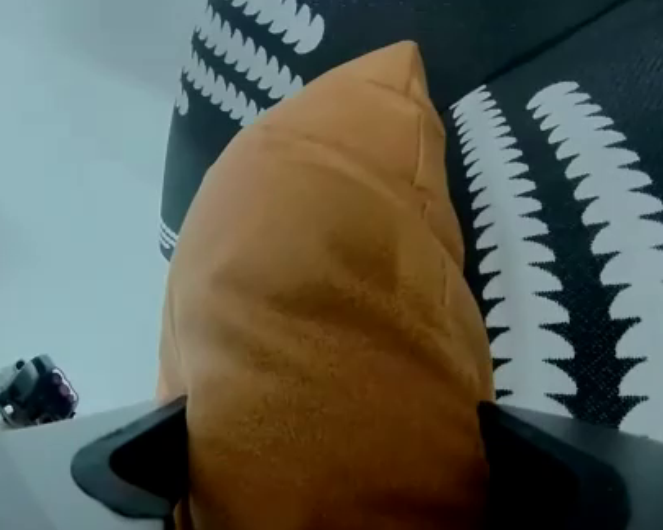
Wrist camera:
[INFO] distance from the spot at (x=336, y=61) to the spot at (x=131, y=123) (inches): 17.6
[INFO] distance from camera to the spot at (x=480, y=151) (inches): 6.8
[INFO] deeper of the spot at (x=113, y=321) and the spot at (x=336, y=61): spot at (x=113, y=321)
